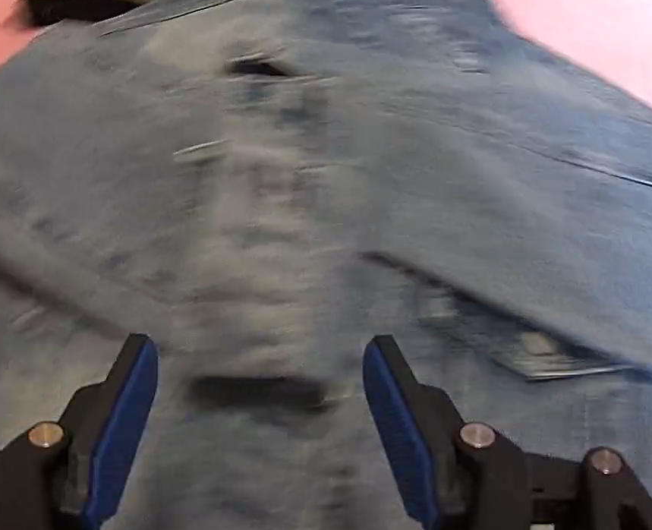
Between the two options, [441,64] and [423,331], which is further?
[441,64]

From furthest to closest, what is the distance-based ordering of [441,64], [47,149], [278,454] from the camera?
[441,64] → [47,149] → [278,454]

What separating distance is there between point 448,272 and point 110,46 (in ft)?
1.029

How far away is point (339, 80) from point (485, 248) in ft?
0.493

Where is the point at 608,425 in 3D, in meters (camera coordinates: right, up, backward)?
(0.141, -0.080, -0.189)

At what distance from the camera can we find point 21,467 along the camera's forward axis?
6.0 cm

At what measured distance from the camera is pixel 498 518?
0.060 m

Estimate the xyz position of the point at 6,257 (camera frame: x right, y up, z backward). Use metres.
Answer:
(-0.171, 0.001, -0.209)

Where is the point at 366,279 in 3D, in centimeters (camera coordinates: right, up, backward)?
(2.0, -0.7, -22.7)

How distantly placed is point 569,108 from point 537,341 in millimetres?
193

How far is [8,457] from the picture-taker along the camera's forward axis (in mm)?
61

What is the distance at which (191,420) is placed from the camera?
18.8 cm

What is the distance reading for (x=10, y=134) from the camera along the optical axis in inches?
9.63

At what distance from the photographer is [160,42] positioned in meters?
0.320

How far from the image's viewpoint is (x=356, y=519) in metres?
0.168

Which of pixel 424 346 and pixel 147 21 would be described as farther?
pixel 147 21

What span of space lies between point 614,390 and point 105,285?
26.7cm

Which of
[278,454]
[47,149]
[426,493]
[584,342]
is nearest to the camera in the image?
[426,493]

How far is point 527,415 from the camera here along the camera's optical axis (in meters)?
0.193

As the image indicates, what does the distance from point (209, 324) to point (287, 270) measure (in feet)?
0.152

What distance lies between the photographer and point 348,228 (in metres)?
0.242

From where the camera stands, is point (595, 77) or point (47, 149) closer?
point (47, 149)

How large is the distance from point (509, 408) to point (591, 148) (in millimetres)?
198
